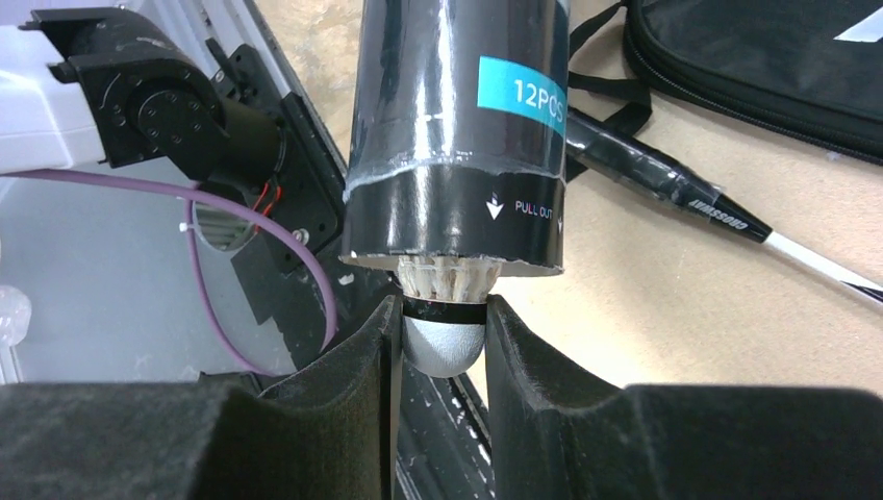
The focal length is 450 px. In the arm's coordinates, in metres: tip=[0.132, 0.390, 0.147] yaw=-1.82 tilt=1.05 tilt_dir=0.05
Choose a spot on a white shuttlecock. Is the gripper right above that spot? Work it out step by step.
White shuttlecock: at (444, 349)
Where the gripper would land: (552, 299)
Error right in the image ≈ 0.009 m (as if seen from straight overhead; perspective puts the point's pixel left of the landing spot)
Error up in the image ≈ -0.012 m
Image right, in the arm's axes = (cos(yaw), sin(yaw)) = (cos(-1.82), sin(-1.82)) = (-0.247, -0.969)
Image up, in the arm's axes = (-sin(yaw), cos(yaw)) = (0.969, -0.247)
Move = error right · image right + error up · image up = 0.009 · (-0.247, -0.969) + (-0.012) · (0.969, -0.247) = (-0.014, -0.006) m
New position = tip + move = (0.132, 0.390) + (-0.014, -0.006) = (0.118, 0.384) m
Length of the move = √((-0.014)² + (-0.006)²) = 0.015 m
Lined up (within 0.02 m)? 0.015 < 0.02, so yes
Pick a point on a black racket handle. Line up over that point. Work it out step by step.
Black racket handle: at (666, 188)
Where the gripper would land: (552, 299)
Error right in the image ≈ 0.065 m
Error up in the image ≈ 0.057 m
Image right, in the arm's axes = (cos(yaw), sin(yaw)) = (cos(-1.82), sin(-1.82)) = (-0.247, -0.969)
Image up, in the arm's axes = (-sin(yaw), cos(yaw)) = (0.969, -0.247)
Move = error right · image right + error up · image up = 0.065 · (-0.247, -0.969) + 0.057 · (0.969, -0.247) = (0.039, -0.077) m
New position = tip + move = (0.132, 0.390) + (0.039, -0.077) = (0.171, 0.313) m
Length of the move = √(0.039² + (-0.077)²) = 0.086 m
Lined up before the move (within 0.02 m)? 0.086 ≥ 0.02, so no
